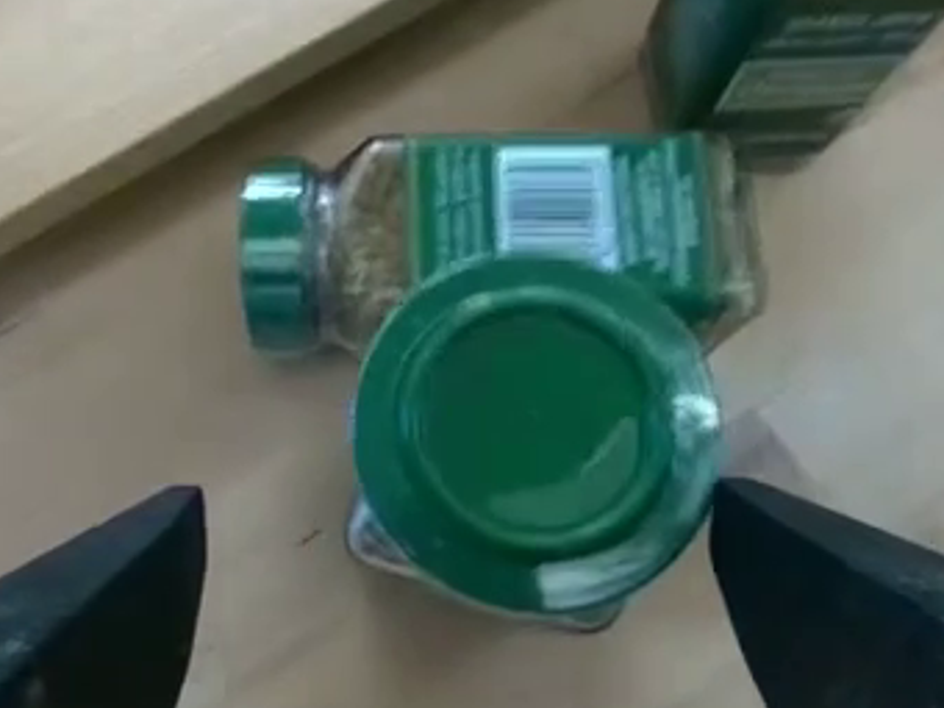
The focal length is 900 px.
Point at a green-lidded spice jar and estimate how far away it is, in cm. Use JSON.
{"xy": [631, 204], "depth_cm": 18.2}
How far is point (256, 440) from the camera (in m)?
0.219
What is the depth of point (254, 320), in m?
0.189
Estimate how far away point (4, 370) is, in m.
0.224
